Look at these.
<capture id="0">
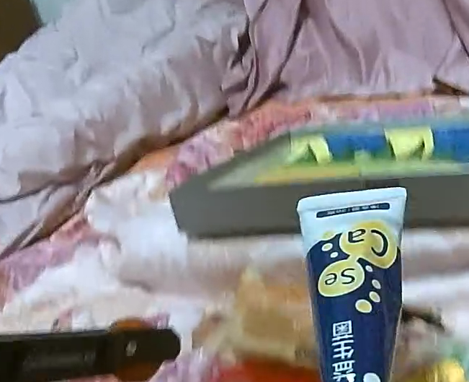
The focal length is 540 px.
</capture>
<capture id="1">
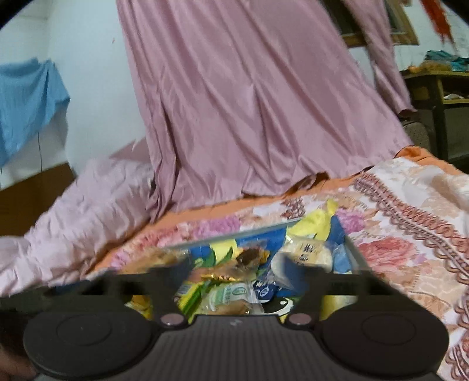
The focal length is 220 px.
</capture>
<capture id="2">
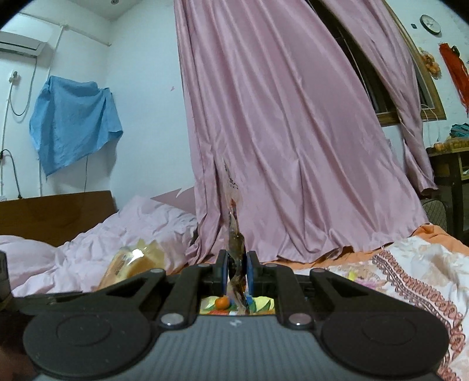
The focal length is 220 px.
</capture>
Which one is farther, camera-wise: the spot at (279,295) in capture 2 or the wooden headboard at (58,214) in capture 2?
the wooden headboard at (58,214) in capture 2

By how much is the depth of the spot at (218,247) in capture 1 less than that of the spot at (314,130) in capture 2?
21.0 inches

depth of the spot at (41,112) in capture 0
about 34.4 inches

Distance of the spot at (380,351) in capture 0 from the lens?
about 4.7 inches

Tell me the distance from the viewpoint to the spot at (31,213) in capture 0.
about 30.1 inches

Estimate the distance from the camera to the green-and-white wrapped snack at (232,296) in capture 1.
about 8.2 inches

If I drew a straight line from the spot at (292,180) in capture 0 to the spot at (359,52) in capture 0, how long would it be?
about 30.0 inches

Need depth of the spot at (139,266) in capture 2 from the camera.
about 8.0 inches

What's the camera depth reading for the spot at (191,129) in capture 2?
about 47.0 inches

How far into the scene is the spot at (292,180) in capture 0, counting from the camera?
about 15.0 inches

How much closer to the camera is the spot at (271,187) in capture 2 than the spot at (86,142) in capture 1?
15.6 inches

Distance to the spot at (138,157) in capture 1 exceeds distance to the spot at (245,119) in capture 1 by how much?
about 20.7 inches

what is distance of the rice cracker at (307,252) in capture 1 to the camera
about 9.7 inches

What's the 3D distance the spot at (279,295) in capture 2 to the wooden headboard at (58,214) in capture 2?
about 64.3 inches

